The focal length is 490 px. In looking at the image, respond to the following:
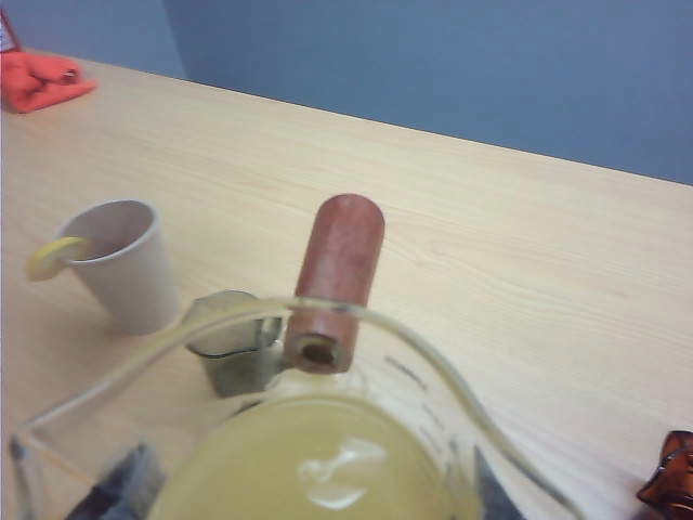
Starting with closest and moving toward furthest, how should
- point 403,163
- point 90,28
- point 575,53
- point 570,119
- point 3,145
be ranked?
point 403,163 → point 3,145 → point 575,53 → point 570,119 → point 90,28

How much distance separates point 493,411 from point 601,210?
0.266m

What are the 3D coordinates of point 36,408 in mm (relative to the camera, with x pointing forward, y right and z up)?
(367, -235, -112)

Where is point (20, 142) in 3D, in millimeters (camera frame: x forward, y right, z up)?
(692, -466, 163)

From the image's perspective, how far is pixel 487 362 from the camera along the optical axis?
372 millimetres

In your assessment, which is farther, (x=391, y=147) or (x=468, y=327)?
(x=391, y=147)

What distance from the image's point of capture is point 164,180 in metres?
0.593

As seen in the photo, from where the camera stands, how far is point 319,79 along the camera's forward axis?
189.5cm

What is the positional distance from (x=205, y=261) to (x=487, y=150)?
35.5 centimetres

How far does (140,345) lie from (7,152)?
0.453 meters

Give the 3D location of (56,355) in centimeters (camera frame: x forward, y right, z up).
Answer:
(40.2, -24.0, -7.9)

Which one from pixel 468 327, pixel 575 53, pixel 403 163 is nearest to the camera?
pixel 468 327

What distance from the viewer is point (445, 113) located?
5.668 feet

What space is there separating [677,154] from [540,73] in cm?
46.4

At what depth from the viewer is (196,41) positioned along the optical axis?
2.085 meters

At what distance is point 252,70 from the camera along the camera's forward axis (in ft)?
6.686

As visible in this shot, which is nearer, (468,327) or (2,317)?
(468,327)

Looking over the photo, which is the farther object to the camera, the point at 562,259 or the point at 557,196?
the point at 557,196

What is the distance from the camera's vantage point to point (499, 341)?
38.5 cm

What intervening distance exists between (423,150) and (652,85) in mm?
1123

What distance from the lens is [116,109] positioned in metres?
0.750

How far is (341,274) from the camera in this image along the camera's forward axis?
0.104 m

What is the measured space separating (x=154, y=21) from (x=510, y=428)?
7.409ft
